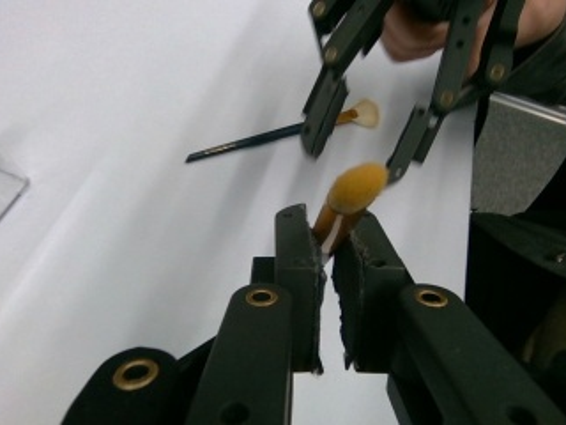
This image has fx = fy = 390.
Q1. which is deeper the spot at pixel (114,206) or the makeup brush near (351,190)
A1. spot at pixel (114,206)

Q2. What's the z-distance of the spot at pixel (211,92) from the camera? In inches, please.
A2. 12.5

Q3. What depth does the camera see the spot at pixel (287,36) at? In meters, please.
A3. 0.359

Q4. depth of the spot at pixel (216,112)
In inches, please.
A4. 12.1

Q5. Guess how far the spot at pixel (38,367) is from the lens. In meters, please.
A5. 0.211

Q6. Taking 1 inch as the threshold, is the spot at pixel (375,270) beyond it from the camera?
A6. Yes.

